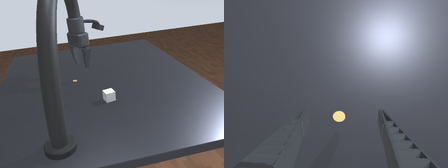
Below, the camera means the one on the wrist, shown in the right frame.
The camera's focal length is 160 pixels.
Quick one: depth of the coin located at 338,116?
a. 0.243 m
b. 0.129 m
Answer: a.
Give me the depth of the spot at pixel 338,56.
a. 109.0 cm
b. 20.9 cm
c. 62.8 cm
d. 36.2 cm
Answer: b.
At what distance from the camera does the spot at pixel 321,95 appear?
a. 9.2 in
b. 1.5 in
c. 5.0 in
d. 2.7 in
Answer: a.
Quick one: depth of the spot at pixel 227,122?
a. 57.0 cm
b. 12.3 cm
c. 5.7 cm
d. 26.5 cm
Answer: d.
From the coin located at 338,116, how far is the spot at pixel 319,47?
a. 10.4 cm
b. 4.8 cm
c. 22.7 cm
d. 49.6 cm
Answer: a.
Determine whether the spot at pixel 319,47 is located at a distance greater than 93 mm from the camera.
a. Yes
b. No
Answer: a.
